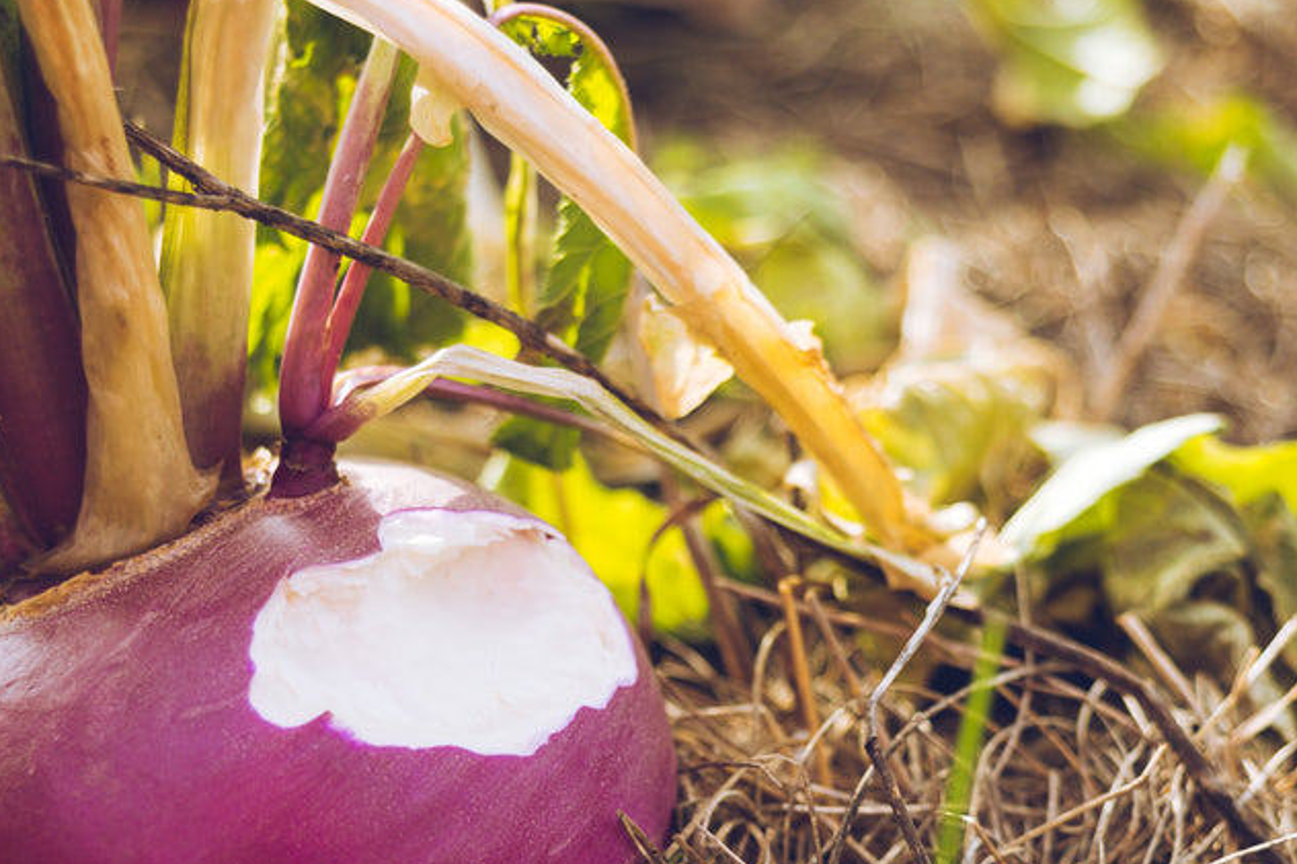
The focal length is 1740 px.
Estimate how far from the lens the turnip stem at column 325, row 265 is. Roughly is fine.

9 inches

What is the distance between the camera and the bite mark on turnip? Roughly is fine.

9 inches

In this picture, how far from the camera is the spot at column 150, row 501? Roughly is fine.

9 inches

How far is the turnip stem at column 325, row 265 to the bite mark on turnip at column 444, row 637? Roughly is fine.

2 inches

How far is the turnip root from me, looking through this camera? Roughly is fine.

8 inches

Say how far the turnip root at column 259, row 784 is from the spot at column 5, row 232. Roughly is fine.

3 inches

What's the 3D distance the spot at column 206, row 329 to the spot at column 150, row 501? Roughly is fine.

1 inch

